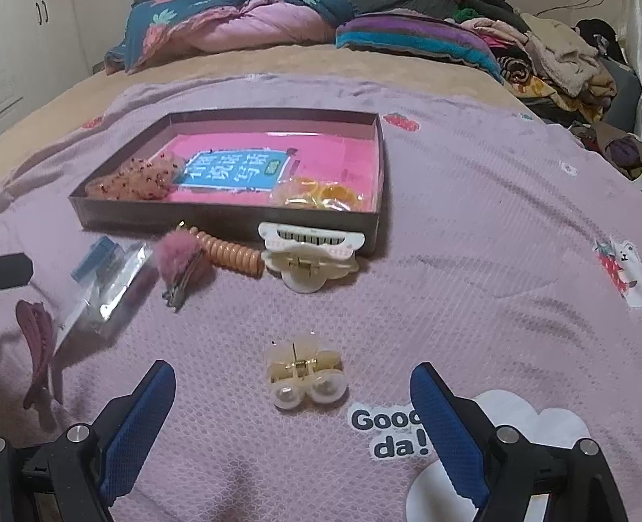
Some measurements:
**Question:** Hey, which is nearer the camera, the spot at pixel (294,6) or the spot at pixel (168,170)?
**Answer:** The spot at pixel (168,170)

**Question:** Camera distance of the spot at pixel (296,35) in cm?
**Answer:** Roughly 109.4 cm

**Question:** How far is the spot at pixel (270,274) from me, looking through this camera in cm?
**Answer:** Roughly 23.2 cm

